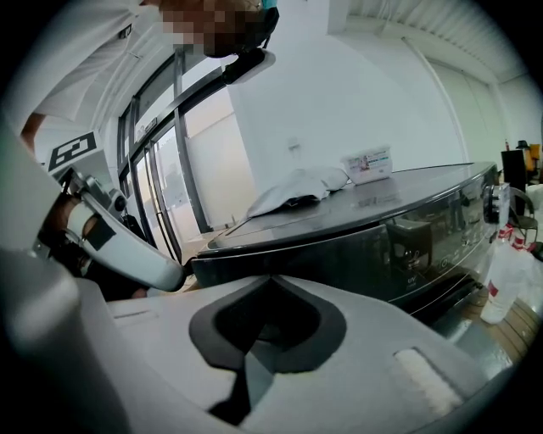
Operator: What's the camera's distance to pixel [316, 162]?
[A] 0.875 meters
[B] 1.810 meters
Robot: [A] 0.875 meters
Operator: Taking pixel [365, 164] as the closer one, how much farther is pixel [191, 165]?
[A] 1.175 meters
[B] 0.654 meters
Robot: [A] 1.175 meters
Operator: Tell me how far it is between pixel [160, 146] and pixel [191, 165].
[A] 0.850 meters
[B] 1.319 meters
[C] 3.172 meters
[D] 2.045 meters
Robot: [A] 0.850 meters
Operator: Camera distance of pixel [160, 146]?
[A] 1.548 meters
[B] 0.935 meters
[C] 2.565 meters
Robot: [A] 1.548 meters
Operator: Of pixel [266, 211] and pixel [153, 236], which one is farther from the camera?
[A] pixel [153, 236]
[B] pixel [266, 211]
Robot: [A] pixel [153, 236]
